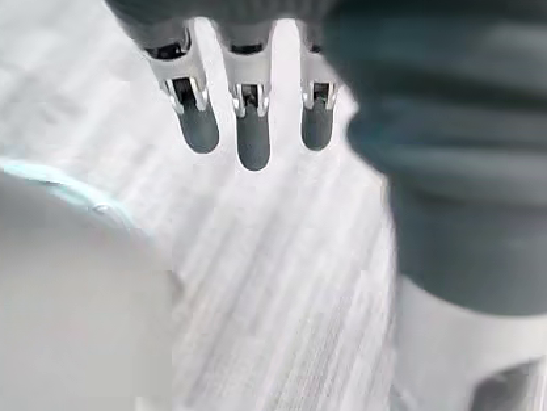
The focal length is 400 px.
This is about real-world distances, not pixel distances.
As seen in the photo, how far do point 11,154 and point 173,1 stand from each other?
19.56 inches

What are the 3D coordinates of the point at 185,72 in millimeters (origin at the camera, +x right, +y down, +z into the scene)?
(-30, -45, 135)

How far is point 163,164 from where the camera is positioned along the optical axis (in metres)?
0.564

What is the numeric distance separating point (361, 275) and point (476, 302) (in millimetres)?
664

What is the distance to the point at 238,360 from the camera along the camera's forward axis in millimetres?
564

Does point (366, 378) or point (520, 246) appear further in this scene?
point (366, 378)

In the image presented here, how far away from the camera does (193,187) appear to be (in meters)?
0.582

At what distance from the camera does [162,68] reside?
0.127 metres

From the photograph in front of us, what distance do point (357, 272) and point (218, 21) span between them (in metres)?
0.668

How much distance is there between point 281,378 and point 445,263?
0.586 metres

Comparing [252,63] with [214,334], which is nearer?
[252,63]

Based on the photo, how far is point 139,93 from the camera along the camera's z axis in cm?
56.8

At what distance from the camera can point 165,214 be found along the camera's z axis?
1.811 feet

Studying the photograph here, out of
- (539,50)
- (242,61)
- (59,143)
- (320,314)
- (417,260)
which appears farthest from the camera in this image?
(320,314)

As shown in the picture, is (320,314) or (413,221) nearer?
(413,221)

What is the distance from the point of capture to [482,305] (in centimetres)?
6.7

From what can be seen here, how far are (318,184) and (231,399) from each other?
373 mm

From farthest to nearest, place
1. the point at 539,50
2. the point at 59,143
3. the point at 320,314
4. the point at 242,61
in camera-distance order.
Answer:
the point at 320,314
the point at 59,143
the point at 242,61
the point at 539,50

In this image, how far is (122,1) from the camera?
0.075 meters

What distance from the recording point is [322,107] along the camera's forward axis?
0.475 ft

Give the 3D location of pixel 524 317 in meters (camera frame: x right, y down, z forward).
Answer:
(0.042, 0.019, 0.067)

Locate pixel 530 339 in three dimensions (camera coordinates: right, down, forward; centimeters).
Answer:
(4.7, 2.5, 7.3)

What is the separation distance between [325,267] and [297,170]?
6.86 inches
